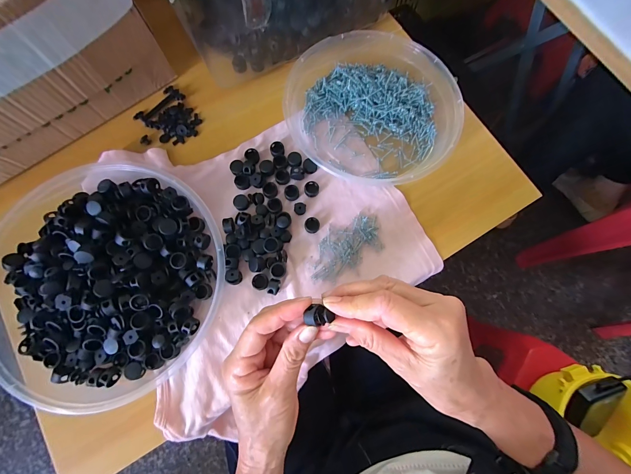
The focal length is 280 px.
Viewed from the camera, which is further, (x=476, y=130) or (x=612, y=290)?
(x=612, y=290)

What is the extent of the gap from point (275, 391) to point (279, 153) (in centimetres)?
25.0

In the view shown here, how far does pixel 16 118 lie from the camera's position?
27.9cm

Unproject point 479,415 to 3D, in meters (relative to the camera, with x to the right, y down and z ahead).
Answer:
(0.119, 0.129, 0.206)

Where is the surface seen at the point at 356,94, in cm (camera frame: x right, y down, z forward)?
(5.0, -17.4, 34.8)

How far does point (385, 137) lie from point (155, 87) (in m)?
0.298

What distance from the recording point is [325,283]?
314 mm

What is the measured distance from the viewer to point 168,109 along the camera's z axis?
35.6cm

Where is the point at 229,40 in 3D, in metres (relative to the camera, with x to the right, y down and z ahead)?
(-0.108, -0.249, 0.360)

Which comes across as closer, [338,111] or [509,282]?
[338,111]

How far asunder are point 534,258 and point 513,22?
87.8cm

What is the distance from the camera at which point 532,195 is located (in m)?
0.349

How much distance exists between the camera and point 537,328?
0.827m

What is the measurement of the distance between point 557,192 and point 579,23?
1.770ft

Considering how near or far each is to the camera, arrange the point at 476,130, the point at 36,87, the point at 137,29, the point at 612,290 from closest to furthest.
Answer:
the point at 36,87 → the point at 137,29 → the point at 476,130 → the point at 612,290

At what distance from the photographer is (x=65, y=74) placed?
27.6 centimetres

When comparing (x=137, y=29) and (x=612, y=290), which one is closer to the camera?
(x=137, y=29)

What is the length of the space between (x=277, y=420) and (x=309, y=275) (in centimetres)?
14.1

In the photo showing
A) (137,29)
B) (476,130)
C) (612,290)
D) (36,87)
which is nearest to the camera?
(36,87)

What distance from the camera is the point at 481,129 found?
1.213 ft

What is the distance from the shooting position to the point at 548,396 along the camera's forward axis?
472 mm

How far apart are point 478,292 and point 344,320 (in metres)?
0.805

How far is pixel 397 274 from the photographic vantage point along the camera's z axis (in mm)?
319
